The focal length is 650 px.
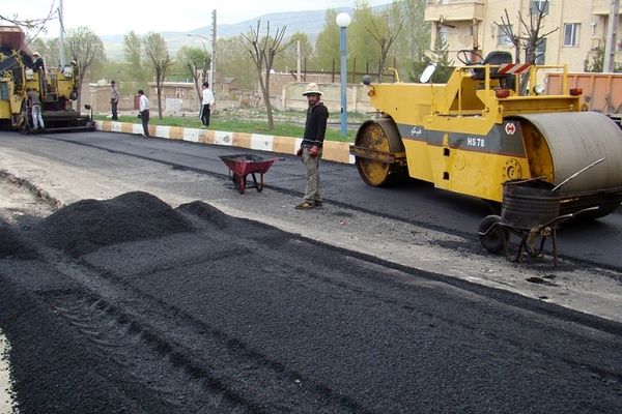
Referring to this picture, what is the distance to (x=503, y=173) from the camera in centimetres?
771

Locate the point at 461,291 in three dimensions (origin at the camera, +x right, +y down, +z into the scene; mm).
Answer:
(1283, 718, 5551)

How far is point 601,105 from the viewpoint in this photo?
17.7m

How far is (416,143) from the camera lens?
31.4 ft

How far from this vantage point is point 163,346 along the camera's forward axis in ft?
14.2

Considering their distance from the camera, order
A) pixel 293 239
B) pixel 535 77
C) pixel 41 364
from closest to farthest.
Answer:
pixel 41 364
pixel 293 239
pixel 535 77

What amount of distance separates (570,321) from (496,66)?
4.64 m

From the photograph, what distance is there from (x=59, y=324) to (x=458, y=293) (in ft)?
10.3

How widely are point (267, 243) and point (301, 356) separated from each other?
2.86m

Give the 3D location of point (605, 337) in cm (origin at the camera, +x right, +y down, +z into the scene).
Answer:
(208, 93, 461)

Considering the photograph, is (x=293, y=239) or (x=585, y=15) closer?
(x=293, y=239)

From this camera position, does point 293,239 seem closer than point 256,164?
Yes

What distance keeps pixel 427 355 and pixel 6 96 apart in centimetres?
2002

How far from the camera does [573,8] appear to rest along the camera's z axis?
134ft

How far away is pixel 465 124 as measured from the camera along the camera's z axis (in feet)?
26.9

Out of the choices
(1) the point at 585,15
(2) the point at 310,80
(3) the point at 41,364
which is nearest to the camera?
(3) the point at 41,364

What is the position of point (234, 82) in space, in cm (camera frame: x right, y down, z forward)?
(-850, -1393, 7281)

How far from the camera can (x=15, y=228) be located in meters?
7.07

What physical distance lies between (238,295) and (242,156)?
18.1 feet

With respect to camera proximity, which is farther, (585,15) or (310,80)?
(310,80)

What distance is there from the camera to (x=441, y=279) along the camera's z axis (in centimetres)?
590

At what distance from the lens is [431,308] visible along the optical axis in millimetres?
4984

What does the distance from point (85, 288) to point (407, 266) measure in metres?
2.97
